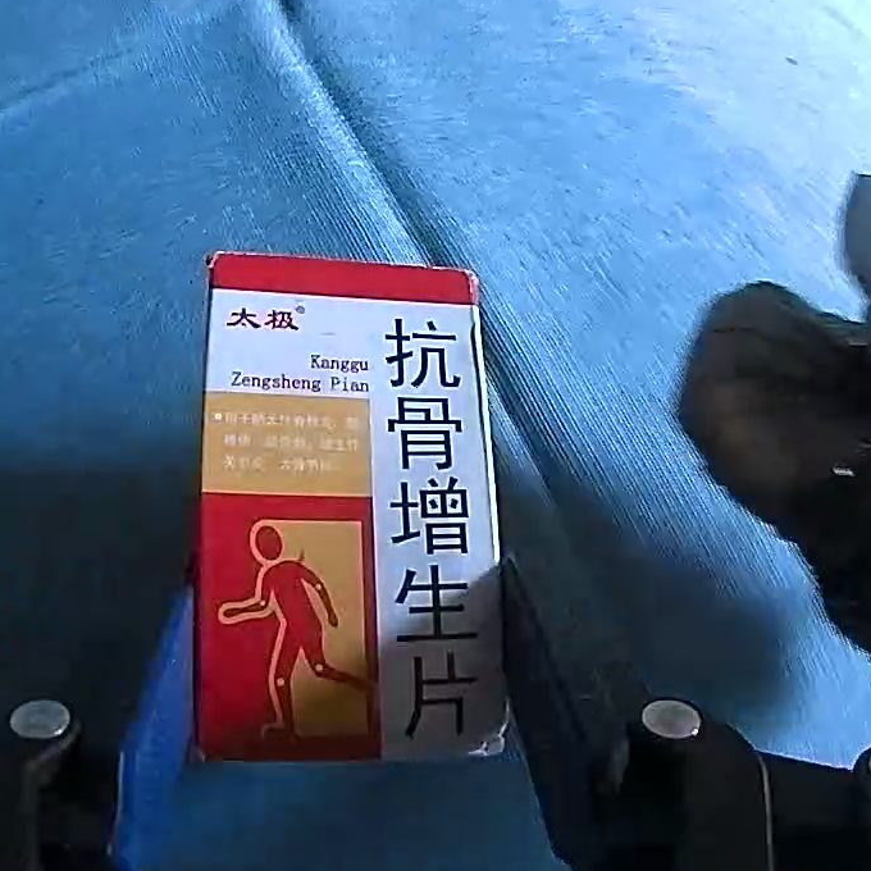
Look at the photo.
The orange-and-white box: how wide? Round it.
4 cm.
Depth reading at the orange-and-white box? Round it.
11 cm.
